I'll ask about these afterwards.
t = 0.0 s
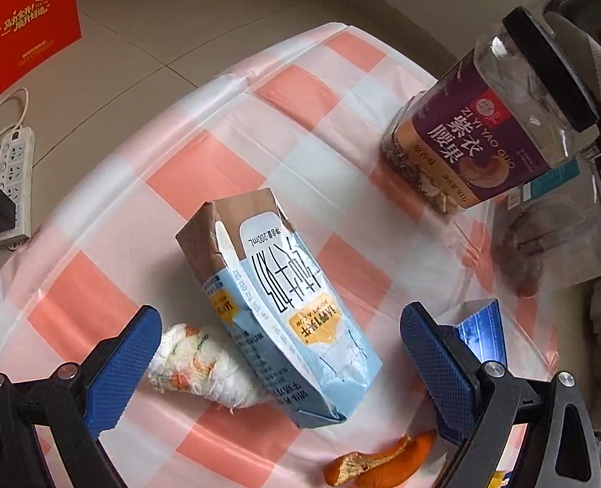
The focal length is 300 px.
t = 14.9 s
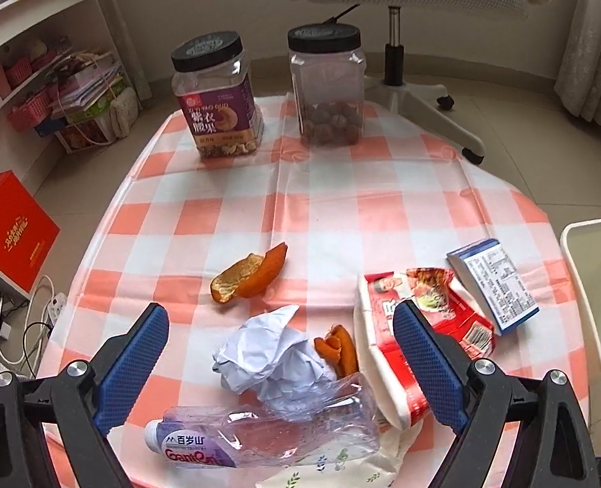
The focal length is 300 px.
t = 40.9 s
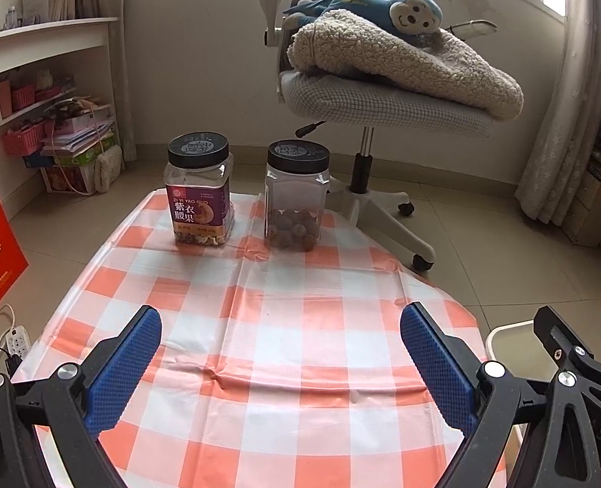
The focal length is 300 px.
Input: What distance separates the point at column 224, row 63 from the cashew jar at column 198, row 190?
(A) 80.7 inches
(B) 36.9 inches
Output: B
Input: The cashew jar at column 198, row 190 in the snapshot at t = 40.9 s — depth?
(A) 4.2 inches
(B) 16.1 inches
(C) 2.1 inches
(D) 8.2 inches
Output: B
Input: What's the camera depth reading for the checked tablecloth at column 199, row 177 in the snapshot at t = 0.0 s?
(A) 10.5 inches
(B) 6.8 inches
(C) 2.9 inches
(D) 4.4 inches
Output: B
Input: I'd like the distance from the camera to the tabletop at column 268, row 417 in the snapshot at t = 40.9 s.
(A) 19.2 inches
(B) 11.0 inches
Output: B
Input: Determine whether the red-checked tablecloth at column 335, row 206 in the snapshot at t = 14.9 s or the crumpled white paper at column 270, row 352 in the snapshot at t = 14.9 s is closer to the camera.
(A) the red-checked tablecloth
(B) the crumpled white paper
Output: B
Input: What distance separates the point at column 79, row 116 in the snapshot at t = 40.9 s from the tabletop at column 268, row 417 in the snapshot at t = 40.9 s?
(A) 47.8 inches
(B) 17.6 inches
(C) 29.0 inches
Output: A
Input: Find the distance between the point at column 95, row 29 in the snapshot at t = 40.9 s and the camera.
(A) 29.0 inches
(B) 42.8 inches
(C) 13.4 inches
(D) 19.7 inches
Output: A
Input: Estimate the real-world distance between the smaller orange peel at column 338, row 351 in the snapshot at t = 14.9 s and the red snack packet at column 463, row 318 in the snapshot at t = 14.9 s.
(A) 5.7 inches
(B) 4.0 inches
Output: B
